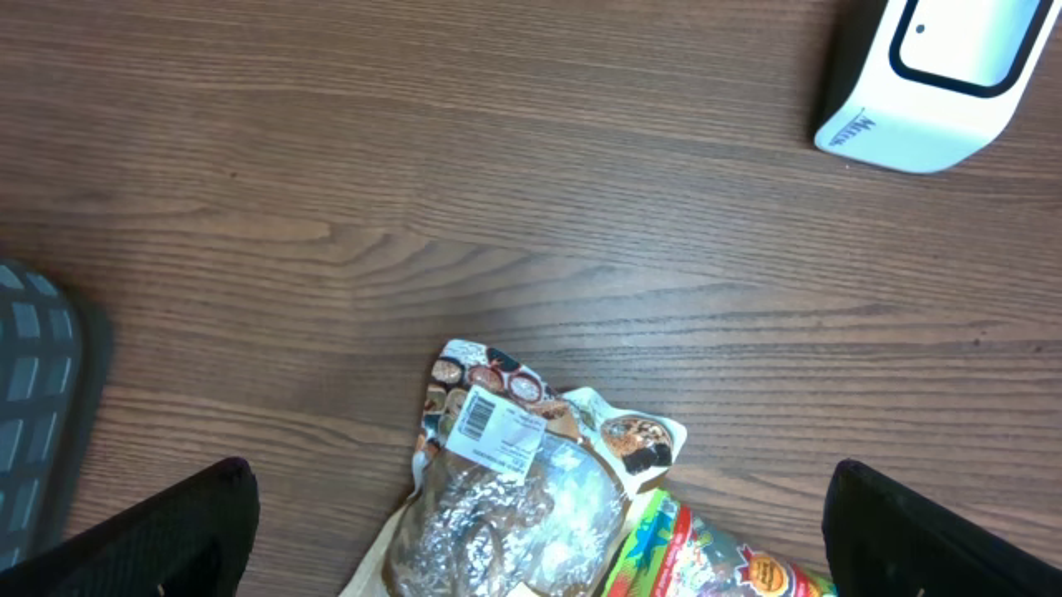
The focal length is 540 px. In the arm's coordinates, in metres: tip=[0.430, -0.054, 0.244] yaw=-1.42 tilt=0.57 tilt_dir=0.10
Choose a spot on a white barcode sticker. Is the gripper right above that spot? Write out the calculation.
White barcode sticker: at (495, 436)
Where the gripper would land: (520, 399)
Offset right in the picture ≈ -0.014 m
Offset up in the picture ≈ -0.021 m
Picture right, in the arm's axes = (cos(yaw), sin(yaw)) = (cos(-1.42), sin(-1.42)) = (0.150, -0.989)
Picture up, in the arm's axes = (-sin(yaw), cos(yaw)) = (0.989, 0.150)
Move = offset right × picture right + offset up × picture up = -0.014 × (0.150, -0.989) + (-0.021) × (0.989, 0.150) = (-0.023, 0.011) m
Goal = tip + move = (0.430, -0.054) + (-0.023, 0.011) = (0.407, -0.043) m
Length of the move = √((-0.023)² + 0.011²) = 0.025 m
Lined up (within 0.02 m)? 0.025 ≥ 0.02, so no
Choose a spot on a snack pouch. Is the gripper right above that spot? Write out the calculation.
Snack pouch: at (540, 463)
Where the gripper would land: (520, 399)
Offset right in the picture ≈ 0.011 m
Offset up in the picture ≈ -0.035 m
Picture right, in the arm's axes = (cos(yaw), sin(yaw)) = (cos(-1.42), sin(-1.42)) = (0.150, -0.989)
Picture up, in the arm's axes = (-sin(yaw), cos(yaw)) = (0.989, 0.150)
Move = offset right × picture right + offset up × picture up = 0.011 × (0.150, -0.989) + (-0.035) × (0.989, 0.150) = (-0.033, -0.016) m
Goal = tip + move = (0.430, -0.054) + (-0.033, -0.016) = (0.397, -0.070) m
Length of the move = √((-0.033)² + (-0.016)²) = 0.037 m
Lined up (within 0.02 m)? 0.037 ≥ 0.02, so no
